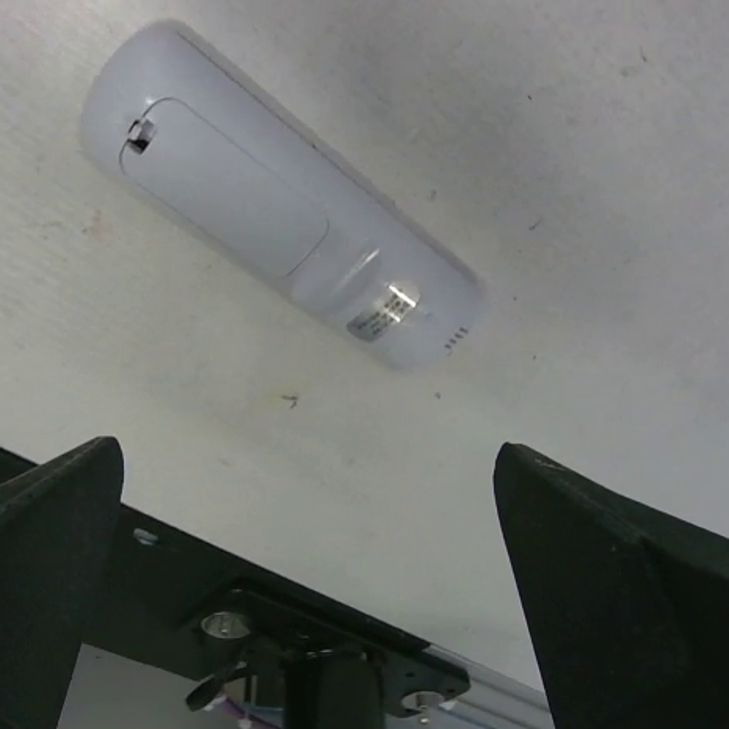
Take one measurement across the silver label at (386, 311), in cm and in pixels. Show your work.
Actual size ≈ 2.6 cm
Edges: (358, 338), (413, 286)
Size in the image = sqrt((413 - 358)^2 + (338 - 286)^2) = 76 px
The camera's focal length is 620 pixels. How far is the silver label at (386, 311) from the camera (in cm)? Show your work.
Distance from the camera = focal length * actual size / size in the image = 620 * 2.6 / 76 = 21.2 cm
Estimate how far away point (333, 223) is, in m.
0.189
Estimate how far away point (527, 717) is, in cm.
47.4
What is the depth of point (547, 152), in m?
0.193
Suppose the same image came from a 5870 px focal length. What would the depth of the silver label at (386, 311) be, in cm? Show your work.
Distance from the camera = focal length * actual size / size in the image = 5870 * 2.6 / 76 = 200.8 cm
